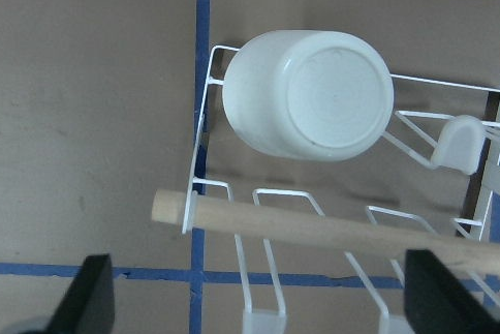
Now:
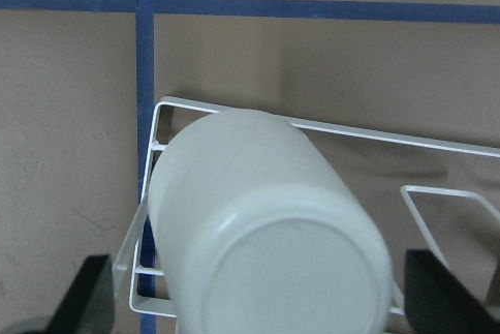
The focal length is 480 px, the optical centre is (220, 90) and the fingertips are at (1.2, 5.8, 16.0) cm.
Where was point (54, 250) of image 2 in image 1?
[126, 169]
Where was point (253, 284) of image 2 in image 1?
[314, 83]
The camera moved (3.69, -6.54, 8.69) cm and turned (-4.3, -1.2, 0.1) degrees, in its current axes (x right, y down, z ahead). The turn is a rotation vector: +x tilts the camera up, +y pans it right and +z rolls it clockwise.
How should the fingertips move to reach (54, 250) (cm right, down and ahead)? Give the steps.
In image 1: (126, 169)
Lens distortion: small
Without the rotation = (126, 169) rotated by (4.3, 1.2, -0.1) degrees = (137, 132)
Parallax in y = 132 - 250 = -118 px
Pixels from centre = 132 - 90 = 42 px
Depth = (focal length · move down - pixels from centre · move ahead) / parallax = (480 · (-6.54) - 42 · 8.69) / (-118) = (-3139.2 - 364.98) / (-118) = -3504.18 / (-118) = 29.7 cm
Right of the camera = (x - centre x) · depth / focal length = (54 - 220) · 29.7 / 480 = -10.3 cm
Down from the camera = (y - centre y) · depth / focal length = (250 - 90) · 29.7 / 480 = 9.9 cm
Offset = (right, down, depth) - fingertips = (-10.3, 9.9, 29.7) - (1.2, 5.8, 16.0) = (-11.5, 4.1, 13.7) cm
Between the fingers? no
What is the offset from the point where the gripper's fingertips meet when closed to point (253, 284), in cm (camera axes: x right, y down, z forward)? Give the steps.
In image 1: (314, 83)
Lens distortion: small
Without the rotation = (314, 83) rotated by (4.3, 1.2, -0.1) degrees = (325, 47)
Parallax in y = 47 - 284 = -237 px
Pixels from centre = 47 - 90 = -43 px
Depth = (focal length · move down - pixels from centre · move ahead) / parallax = (480 · (-6.54) - (-43) · 8.69) / (-237) = (-3139.2 - (-373.67)) / (-237) = -2765.53 / (-237) = 11.7 cm
Right of the camera = (x - centre x) · depth / focal length = (253 - 220) · 11.7 / 480 = 0.8 cm
Down from the camera = (y - centre y) · depth / focal length = (284 - 90) · 11.7 / 480 = 4.7 cm
Offset = (right, down, depth) - fingertips = (0.8, 4.7, 11.7) - (1.2, 5.8, 16.0) = (-0.4, -1.1, -4.3) cm
Between the fingers? maybe
